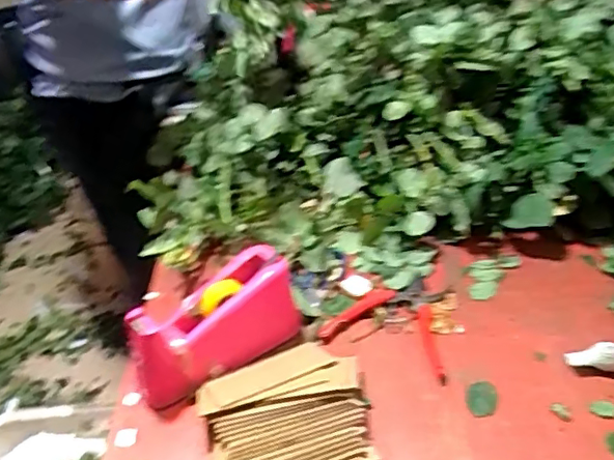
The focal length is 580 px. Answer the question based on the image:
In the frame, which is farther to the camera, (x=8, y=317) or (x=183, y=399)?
(x=8, y=317)

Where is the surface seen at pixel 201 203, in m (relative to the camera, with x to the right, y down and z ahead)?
(-0.157, -0.040, 0.888)

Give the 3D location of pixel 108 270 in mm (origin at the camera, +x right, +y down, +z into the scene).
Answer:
(-685, 142, 2063)

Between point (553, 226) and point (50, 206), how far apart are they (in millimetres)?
2022

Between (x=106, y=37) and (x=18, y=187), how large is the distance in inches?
51.38

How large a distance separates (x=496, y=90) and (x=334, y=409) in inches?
22.46

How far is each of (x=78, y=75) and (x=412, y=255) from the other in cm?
75.0

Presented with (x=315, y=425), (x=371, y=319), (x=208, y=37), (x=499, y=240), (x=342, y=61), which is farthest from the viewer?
(x=208, y=37)

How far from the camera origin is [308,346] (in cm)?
70.6

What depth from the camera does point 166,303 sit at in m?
0.830

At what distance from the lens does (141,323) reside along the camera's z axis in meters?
0.624

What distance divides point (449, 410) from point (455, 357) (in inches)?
2.76

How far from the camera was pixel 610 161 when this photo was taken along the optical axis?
77.5 centimetres

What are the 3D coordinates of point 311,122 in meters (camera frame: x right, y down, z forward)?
(0.008, -0.185, 1.006)

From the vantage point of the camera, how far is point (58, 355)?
180.0 cm

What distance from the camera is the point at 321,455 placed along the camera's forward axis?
1.842 feet

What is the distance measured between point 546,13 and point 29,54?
949 mm

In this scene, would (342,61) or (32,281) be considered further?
(32,281)

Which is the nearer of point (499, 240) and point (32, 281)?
point (499, 240)

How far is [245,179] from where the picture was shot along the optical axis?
3.135ft

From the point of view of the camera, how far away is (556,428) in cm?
59.3

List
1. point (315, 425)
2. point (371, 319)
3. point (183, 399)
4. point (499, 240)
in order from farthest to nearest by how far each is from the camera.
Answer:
point (499, 240) → point (371, 319) → point (183, 399) → point (315, 425)

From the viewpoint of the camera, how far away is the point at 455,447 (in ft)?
1.932
